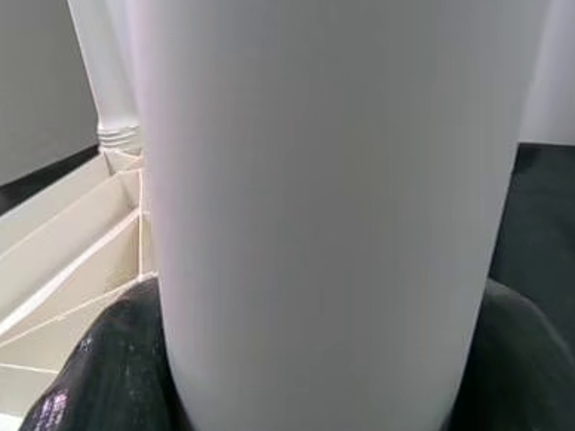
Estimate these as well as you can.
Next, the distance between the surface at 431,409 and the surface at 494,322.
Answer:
1.2 centimeters
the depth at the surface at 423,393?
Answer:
6.2 centimeters
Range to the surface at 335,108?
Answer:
5.2 centimeters
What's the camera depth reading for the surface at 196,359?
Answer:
6.2 centimeters
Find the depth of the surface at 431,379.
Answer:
6.2 centimeters
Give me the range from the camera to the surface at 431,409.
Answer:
6.4 centimeters
